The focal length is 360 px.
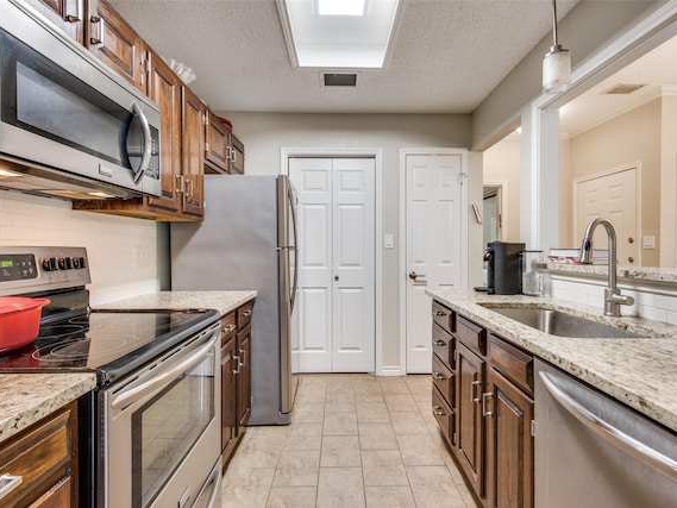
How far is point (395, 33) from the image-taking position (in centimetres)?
203

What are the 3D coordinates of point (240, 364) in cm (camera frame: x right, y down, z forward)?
(-57, 65, 212)

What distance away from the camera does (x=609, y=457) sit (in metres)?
0.77

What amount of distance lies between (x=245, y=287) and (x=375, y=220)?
1458mm

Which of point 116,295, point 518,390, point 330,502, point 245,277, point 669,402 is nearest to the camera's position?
point 669,402

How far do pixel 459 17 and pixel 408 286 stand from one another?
2.12 m

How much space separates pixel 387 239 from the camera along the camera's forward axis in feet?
10.8

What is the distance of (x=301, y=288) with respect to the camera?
133 inches

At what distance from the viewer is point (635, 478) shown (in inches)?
27.4

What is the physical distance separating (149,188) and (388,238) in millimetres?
2159

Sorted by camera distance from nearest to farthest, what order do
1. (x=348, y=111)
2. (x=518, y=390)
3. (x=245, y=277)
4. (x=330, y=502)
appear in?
(x=518, y=390) → (x=330, y=502) → (x=245, y=277) → (x=348, y=111)

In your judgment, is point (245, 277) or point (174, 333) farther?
point (245, 277)

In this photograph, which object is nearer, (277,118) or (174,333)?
(174,333)

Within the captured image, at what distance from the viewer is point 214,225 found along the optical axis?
2.36 meters

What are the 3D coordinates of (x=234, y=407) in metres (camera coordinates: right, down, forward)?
(-0.58, 0.86, 2.03)

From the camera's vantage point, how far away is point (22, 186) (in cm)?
130

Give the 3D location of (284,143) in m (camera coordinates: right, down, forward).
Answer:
(-0.49, -1.01, 3.30)

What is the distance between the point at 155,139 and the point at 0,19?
751mm

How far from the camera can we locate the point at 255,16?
1929 millimetres

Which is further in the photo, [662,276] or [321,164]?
[321,164]

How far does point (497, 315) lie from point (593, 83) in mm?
1338

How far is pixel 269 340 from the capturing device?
236cm

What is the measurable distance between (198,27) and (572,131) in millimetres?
4292
